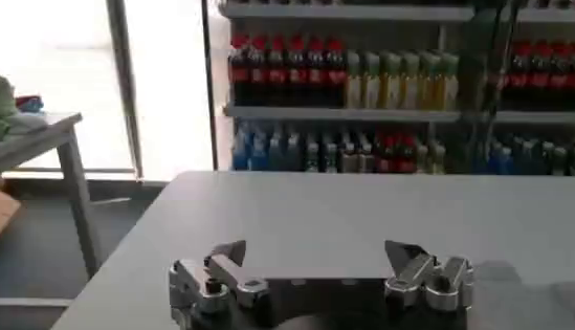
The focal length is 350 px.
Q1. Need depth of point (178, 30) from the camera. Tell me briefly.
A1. Around 1.84 meters.

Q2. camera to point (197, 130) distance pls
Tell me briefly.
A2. 2.04 meters, roughly.

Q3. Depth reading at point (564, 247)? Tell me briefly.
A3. The depth is 0.40 meters.

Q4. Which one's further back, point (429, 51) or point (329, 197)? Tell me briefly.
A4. Point (429, 51), I'd say.

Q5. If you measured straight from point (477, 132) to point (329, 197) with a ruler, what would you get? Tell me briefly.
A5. Around 0.96 meters, point to point.

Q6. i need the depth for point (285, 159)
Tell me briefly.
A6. That's 1.38 meters.

